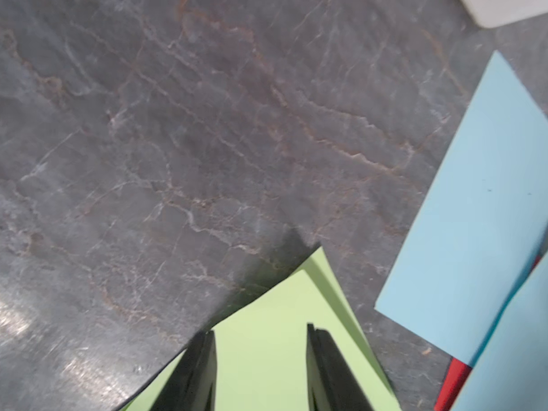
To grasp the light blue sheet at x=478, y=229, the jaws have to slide right.
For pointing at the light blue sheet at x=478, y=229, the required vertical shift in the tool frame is down.
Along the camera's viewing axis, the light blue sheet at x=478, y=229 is 0.243 metres out.
